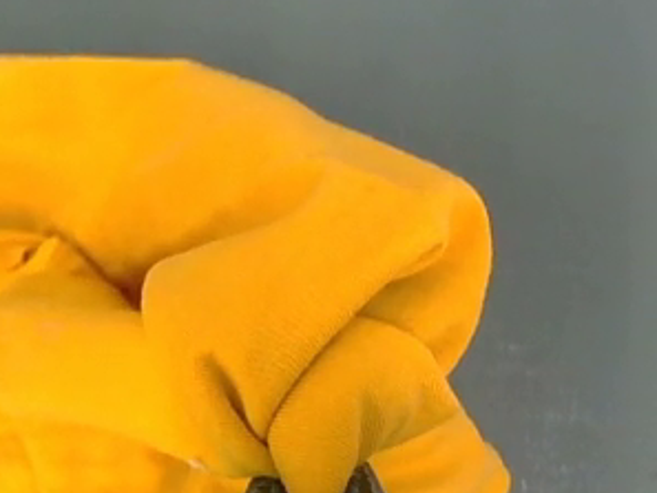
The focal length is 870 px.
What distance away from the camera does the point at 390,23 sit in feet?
1.142

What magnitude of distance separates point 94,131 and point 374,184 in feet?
0.449

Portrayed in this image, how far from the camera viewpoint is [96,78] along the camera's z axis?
0.273 metres

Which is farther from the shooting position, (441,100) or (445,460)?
(441,100)

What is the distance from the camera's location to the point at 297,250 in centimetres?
15.2

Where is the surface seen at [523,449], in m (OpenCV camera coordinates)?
(0.075, 0.078, 0.326)

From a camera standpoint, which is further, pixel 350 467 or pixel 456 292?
pixel 456 292

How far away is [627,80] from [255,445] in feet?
0.865

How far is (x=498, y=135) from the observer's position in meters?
0.342

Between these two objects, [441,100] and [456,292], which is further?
[441,100]

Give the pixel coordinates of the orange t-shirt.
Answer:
(78, 310)

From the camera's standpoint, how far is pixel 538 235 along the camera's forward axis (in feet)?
1.105

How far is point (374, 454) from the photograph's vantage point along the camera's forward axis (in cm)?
14.0

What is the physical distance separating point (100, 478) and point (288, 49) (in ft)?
0.586

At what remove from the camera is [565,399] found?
1.078 feet

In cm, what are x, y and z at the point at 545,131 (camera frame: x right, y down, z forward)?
(8.4, -4.4, 34.2)

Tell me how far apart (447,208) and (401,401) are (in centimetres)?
3.8

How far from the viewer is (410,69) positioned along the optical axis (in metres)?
0.346
